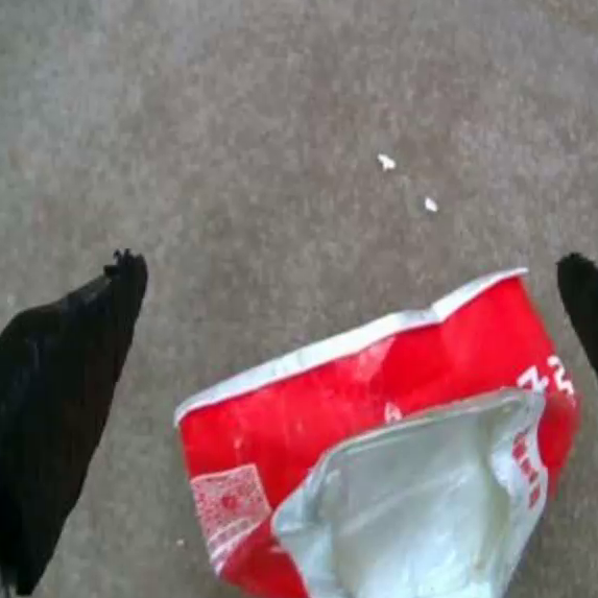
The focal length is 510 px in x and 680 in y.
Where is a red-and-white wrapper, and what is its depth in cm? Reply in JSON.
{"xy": [380, 464], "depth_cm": 16.4}
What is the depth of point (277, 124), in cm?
29.2
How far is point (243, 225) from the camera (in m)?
0.266
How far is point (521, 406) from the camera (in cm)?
16.9
